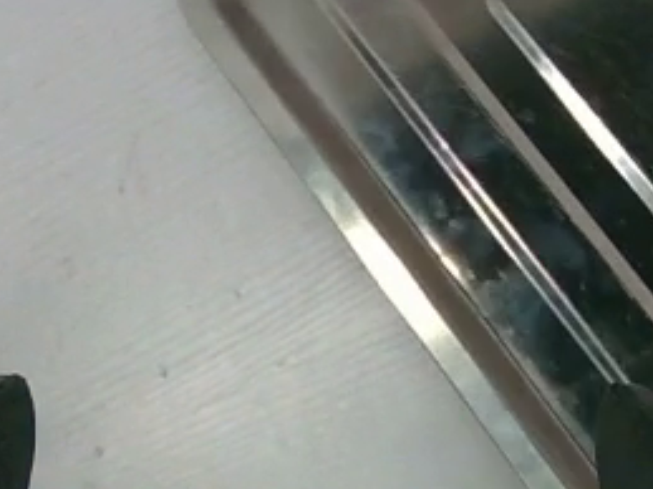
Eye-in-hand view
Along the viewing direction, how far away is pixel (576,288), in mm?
321mm
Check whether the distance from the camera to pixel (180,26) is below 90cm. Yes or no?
yes
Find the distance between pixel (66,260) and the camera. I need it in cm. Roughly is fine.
37cm
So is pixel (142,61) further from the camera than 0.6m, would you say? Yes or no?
no
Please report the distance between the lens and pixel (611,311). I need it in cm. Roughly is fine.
32cm
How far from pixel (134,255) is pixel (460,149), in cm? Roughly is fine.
12cm
